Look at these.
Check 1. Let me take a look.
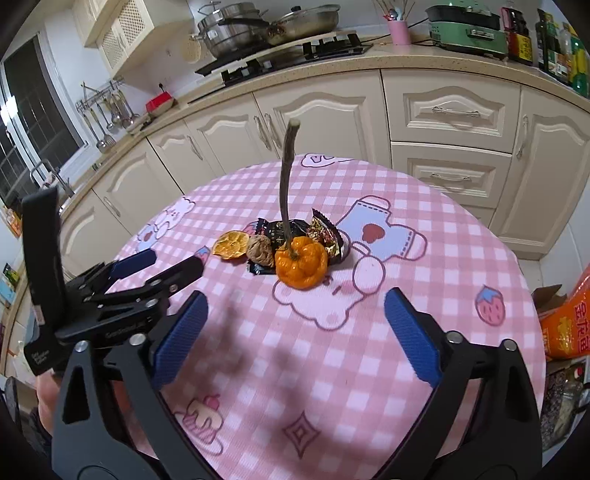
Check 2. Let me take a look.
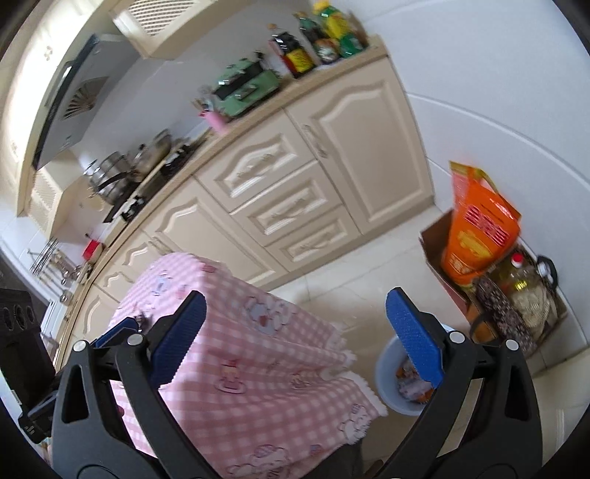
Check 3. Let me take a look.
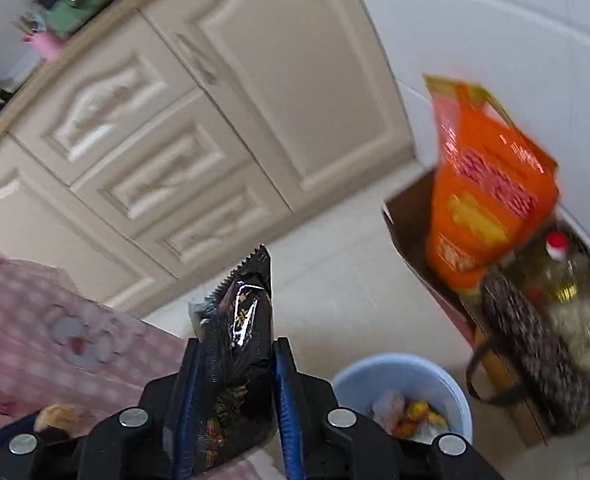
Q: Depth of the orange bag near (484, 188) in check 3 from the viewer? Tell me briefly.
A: 567 mm from the camera.
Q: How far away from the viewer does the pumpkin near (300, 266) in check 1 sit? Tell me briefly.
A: About 170 mm from the camera.
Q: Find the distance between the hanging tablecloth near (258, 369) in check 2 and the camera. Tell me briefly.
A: It's about 267 mm away.
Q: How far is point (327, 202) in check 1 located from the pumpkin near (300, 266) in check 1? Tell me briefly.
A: ~90 mm
